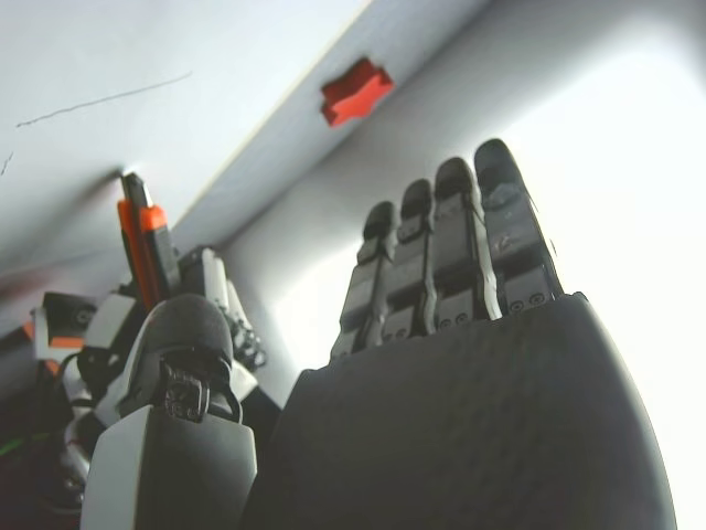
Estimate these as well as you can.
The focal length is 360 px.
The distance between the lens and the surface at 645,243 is 0.335 m.
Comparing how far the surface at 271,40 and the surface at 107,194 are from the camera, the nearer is the surface at 271,40.
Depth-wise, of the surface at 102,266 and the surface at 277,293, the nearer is the surface at 102,266.
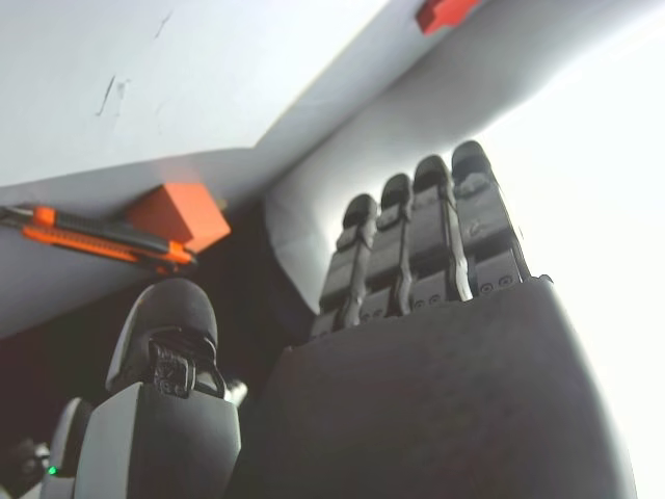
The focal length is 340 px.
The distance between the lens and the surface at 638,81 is 0.292 m.
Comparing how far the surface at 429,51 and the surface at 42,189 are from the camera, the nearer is the surface at 42,189.
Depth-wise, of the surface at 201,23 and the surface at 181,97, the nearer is the surface at 201,23.
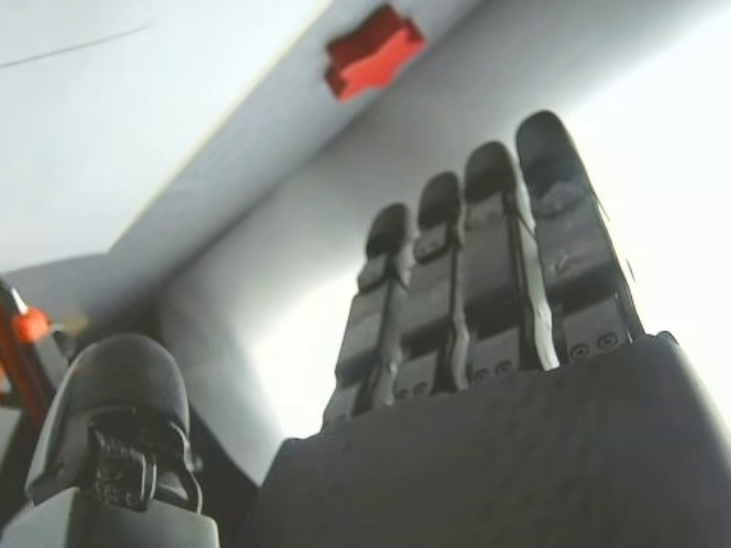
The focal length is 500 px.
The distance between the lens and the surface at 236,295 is 0.505 m.
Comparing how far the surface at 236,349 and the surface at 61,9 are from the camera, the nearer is the surface at 61,9.
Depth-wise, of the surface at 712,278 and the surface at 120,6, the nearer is the surface at 120,6.
